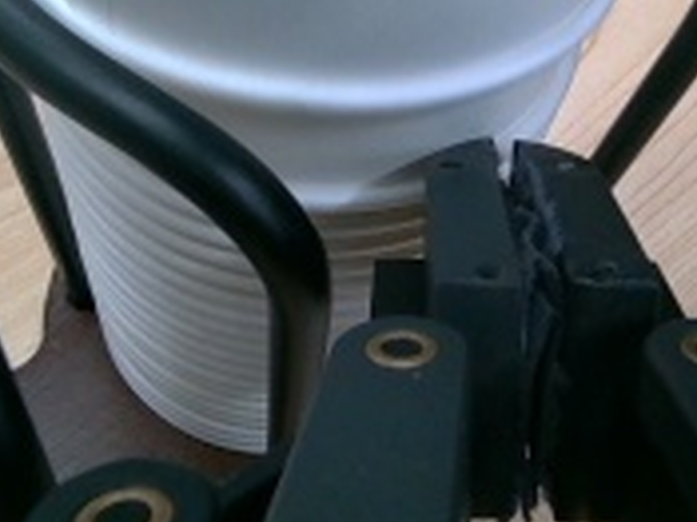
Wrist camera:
How far back from the lens is the surface at [611, 380]? A rough figure will do.
About 3 in.
Can you tell how far the surface at [141, 420] is from the camera? A rough figure will do.
Around 7 in.
Please tell me the depth of the surface at [487, 384] as seen from the camera. A rough figure will do.
About 3 in.
In terms of depth, which comes first from the camera: the surface at [181, 444] or the surface at [647, 504]?
The surface at [647, 504] is closer.
